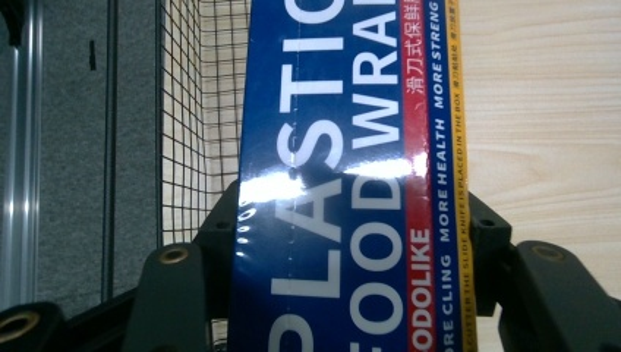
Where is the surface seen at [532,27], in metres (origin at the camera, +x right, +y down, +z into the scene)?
(0.185, -0.125, 0.264)

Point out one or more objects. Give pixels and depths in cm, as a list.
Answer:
- box (344, 147): 7.5 cm

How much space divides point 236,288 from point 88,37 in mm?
1362

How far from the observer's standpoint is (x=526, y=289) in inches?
2.42

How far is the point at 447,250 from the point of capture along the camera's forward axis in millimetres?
68

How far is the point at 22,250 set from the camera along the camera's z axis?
3.135ft

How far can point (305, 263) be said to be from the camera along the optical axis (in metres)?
0.07

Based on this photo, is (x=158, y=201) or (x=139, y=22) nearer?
(x=158, y=201)

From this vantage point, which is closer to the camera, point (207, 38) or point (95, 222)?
point (207, 38)

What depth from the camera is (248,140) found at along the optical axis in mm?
78

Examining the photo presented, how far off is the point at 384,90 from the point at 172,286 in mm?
63

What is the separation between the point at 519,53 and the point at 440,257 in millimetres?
268

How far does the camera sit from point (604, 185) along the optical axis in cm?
24.3

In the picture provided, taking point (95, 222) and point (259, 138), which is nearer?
point (259, 138)

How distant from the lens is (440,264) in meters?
0.07

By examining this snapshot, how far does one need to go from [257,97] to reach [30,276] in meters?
1.25

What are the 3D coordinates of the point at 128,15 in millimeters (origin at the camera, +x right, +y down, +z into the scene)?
(-636, -560, 1099)

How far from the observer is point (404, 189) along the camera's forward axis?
7.2 centimetres
